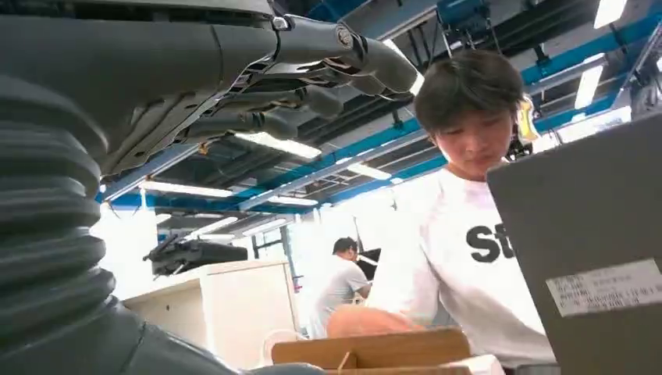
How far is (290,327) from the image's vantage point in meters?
0.593

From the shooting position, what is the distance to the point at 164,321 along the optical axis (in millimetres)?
772

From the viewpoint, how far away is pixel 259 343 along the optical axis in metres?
0.540

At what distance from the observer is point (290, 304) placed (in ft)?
1.990
